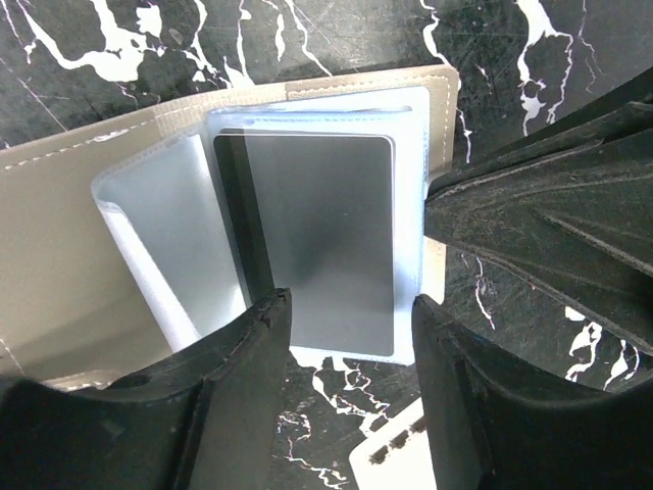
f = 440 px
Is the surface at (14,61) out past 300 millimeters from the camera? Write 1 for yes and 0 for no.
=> 0
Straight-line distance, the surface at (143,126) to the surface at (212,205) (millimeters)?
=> 31 millimeters
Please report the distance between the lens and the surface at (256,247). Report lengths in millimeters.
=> 145 millimeters
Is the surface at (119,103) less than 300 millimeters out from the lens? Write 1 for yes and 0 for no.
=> 1
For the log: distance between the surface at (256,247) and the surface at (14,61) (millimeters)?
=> 81 millimeters
